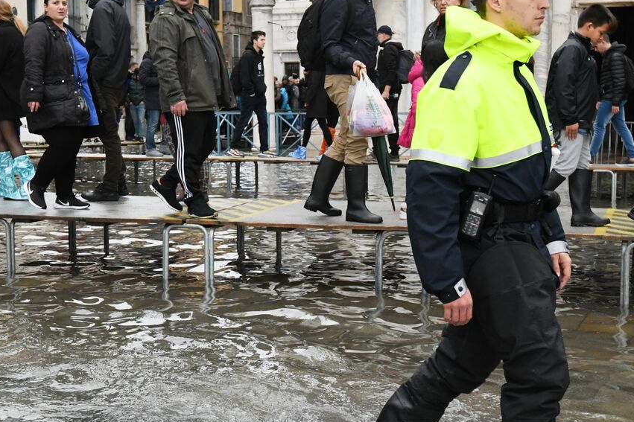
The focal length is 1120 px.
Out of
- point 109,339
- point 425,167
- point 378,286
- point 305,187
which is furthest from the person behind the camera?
point 305,187

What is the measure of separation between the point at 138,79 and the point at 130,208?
13551mm

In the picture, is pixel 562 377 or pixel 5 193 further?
pixel 5 193

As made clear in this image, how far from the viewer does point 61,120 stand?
9161 mm

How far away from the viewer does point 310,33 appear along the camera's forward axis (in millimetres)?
8509

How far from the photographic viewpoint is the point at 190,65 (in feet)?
28.4

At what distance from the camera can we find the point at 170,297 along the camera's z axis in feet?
27.5

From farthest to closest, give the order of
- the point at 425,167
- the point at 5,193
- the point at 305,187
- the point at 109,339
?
the point at 305,187
the point at 5,193
the point at 109,339
the point at 425,167

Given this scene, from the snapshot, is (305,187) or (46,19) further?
(305,187)

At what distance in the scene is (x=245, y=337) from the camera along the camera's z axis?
7.00 metres

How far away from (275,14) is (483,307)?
42421mm

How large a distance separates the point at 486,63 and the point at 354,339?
328 centimetres

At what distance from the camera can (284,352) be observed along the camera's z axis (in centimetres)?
659

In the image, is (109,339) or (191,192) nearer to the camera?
(109,339)

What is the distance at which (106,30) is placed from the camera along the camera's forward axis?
9.65 meters

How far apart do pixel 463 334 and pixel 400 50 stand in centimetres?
1332

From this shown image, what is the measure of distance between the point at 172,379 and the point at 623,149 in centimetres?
2210

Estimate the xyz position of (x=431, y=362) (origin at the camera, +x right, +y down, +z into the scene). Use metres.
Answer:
(0.43, 0.57, 4.20)

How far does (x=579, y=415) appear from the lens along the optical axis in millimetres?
5357

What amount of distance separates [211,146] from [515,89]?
17.3 ft

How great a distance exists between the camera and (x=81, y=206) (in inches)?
377

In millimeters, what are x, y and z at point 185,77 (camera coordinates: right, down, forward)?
(-1016, -1027, 8664)

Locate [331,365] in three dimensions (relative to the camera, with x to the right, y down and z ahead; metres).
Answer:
(0.08, 0.87, 6.30)
